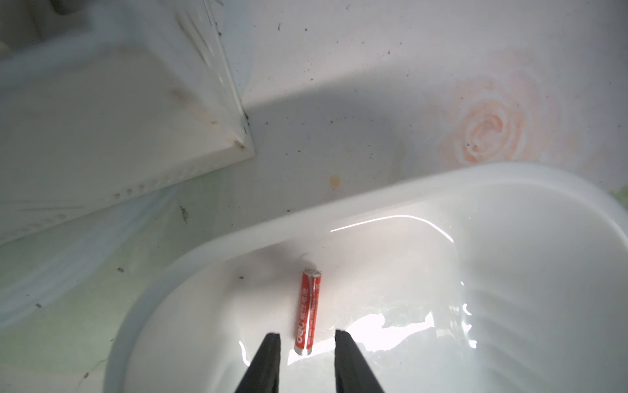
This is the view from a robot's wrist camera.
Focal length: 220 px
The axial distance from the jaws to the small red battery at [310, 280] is 2.6 cm.
